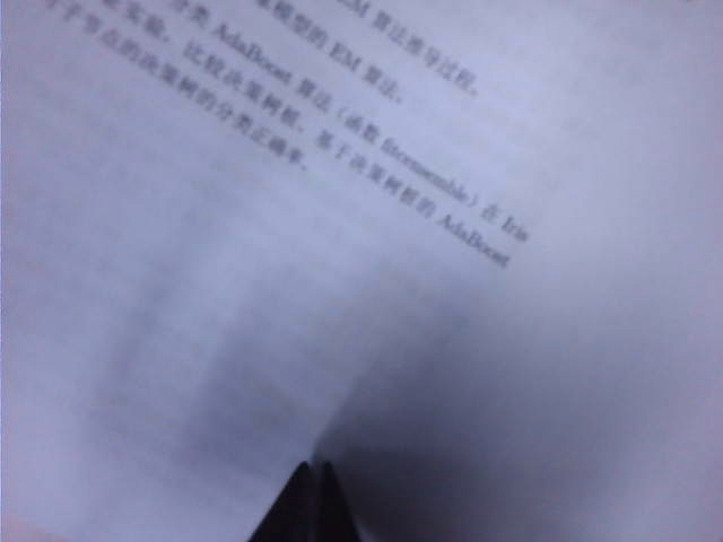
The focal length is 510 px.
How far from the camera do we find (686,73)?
77 mm

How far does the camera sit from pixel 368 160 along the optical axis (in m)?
0.09

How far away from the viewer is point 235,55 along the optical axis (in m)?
0.09

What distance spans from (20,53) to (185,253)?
0.04 m

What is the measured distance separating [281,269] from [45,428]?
6.1cm

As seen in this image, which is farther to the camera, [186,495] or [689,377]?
[186,495]

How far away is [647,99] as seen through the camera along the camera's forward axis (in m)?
0.08

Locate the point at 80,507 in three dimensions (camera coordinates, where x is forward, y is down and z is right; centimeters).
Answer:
(10.8, 5.0, -6.0)

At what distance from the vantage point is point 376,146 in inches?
3.53

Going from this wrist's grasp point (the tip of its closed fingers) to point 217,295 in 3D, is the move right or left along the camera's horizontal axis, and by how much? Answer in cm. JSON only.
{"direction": "left", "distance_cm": 1.9}

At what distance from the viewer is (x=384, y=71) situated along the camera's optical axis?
88 mm

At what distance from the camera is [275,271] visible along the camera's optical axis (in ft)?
0.31

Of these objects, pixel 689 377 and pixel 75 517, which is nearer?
pixel 689 377

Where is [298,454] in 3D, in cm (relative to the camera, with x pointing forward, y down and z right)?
(9.6, 3.5, -1.3)

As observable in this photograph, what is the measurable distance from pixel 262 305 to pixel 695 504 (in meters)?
0.08

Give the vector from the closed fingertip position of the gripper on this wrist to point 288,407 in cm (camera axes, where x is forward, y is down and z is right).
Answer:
(0.1, -1.1, -0.6)

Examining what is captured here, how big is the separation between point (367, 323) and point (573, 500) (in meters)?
0.05

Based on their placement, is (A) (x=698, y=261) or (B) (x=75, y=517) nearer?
(A) (x=698, y=261)

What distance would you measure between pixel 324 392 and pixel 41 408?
5.9cm

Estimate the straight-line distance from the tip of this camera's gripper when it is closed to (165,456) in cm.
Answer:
3.2

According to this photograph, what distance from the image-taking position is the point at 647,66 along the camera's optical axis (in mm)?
79

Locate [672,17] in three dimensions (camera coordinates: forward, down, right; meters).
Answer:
(0.078, -0.038, 0.046)

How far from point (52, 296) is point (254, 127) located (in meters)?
0.05

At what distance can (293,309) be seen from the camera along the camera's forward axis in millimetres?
95
